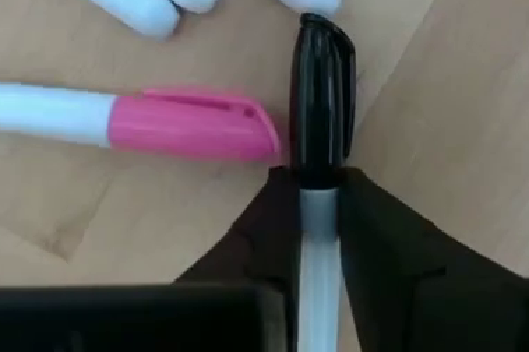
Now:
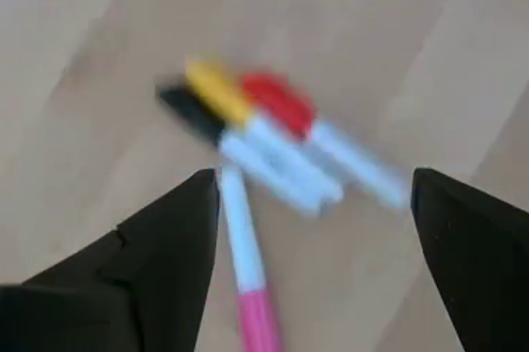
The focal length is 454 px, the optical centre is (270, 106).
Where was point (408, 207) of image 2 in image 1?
[336, 9]
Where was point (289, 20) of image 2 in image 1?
out of view
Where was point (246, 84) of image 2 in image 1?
out of view
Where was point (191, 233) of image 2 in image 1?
on the gripper
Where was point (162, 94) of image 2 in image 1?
out of view
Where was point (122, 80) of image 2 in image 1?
out of view
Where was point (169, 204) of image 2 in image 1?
on the gripper
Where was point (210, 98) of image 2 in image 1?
out of view
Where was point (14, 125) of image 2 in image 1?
out of view
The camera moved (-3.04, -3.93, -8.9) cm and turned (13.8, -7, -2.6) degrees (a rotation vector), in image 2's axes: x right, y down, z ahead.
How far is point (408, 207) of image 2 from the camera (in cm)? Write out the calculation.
In image 1: (336, 9)
Lens distortion: small
Without the rotation = (336, 9) rotated by (-13.8, 7, 2.6) degrees = (394, 123)
Parallax in y = 123 - 207 = -84 px
Pixels from centre = 123 - 106 = 17 px
Depth = (focal length * move down - pixels from centre * move ahead) / parallax = (454 * (-3.93) - 17 * (-8.9)) / (-84) = (-1784.22 - (-151.3)) / (-84) = -1632.92 / (-84) = 19.4 cm
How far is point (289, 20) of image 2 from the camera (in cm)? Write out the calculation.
In image 1: out of view, so can't triangulate
Estimated depth ~ 20.9 cm
